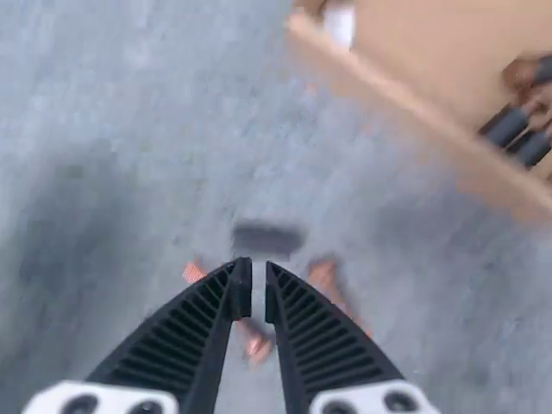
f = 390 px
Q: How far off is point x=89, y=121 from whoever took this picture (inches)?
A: 9.2 inches.
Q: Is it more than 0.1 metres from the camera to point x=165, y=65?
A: Yes.
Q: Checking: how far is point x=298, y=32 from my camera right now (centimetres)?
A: 17.7 centimetres.
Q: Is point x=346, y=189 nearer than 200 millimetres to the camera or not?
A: No.
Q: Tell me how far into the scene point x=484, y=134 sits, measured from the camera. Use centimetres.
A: 24.1 centimetres.
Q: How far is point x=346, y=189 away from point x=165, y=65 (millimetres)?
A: 134 millimetres.
